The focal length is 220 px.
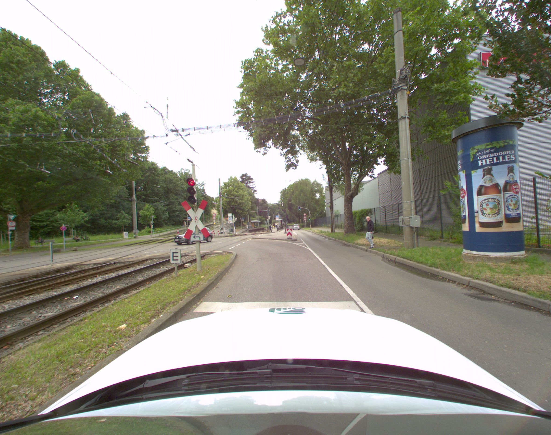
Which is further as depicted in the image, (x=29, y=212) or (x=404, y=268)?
(x=29, y=212)

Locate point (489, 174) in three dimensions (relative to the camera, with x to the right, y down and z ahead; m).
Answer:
(6.15, -1.22, 6.23)

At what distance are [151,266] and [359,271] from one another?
28.7 ft

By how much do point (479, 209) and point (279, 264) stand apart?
21.4 ft

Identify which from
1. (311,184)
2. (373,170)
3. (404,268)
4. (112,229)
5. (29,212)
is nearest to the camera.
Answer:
(404,268)

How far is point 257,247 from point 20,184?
3022 centimetres

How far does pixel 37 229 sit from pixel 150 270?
51897 mm

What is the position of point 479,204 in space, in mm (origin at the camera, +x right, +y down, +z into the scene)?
(6038, -371, 6406)

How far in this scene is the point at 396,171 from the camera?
14.4 metres

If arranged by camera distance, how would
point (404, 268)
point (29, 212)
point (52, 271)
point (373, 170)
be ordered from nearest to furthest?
point (404, 268)
point (52, 271)
point (373, 170)
point (29, 212)

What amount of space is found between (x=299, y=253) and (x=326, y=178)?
19210 millimetres

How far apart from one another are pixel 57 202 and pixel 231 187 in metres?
33.1

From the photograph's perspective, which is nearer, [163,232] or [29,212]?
[29,212]

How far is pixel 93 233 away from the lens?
169ft

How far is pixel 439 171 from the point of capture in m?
16.8

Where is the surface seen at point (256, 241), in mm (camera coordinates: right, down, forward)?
(-1772, 2276, 21859)

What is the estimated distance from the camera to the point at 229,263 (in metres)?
8.14

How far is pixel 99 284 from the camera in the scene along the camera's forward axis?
734 centimetres

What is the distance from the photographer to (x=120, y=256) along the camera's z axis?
15063 mm

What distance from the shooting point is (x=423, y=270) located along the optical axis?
7.03 meters

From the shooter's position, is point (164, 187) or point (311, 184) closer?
point (164, 187)

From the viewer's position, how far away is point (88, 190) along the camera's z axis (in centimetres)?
2956

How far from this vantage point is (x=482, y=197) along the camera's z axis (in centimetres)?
636
